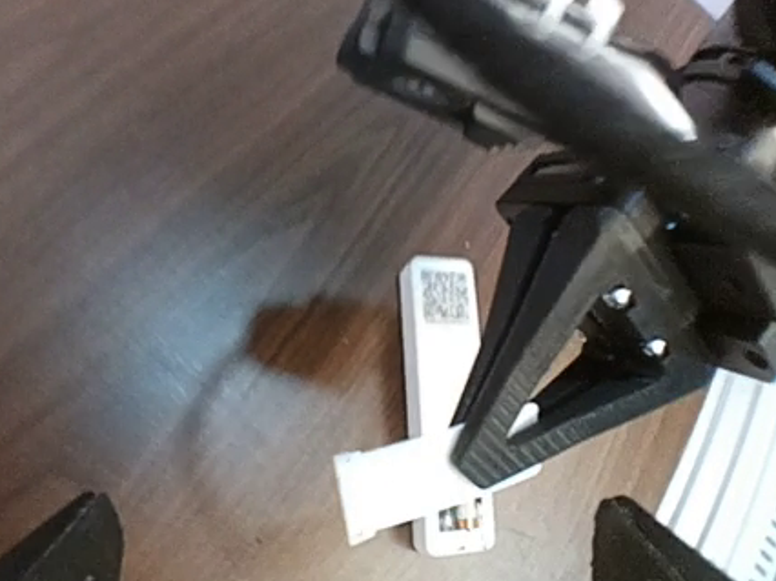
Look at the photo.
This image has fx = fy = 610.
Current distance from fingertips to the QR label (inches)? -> 8.7 inches
